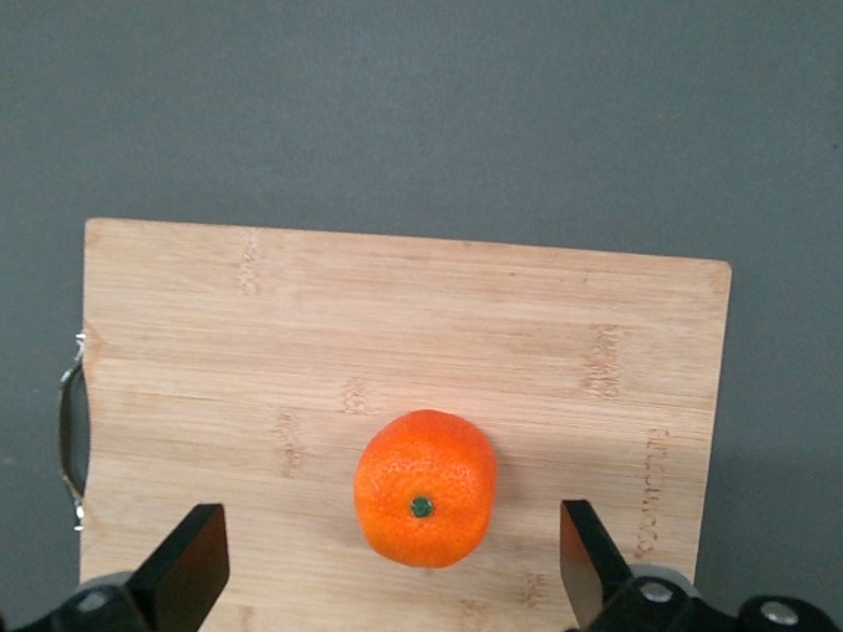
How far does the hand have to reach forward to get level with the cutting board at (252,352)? Approx. 6 inches
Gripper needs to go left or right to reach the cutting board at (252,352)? Left
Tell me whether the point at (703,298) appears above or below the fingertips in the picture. Above
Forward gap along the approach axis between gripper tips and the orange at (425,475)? Approx. 3 inches
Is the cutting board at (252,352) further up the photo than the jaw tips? Yes
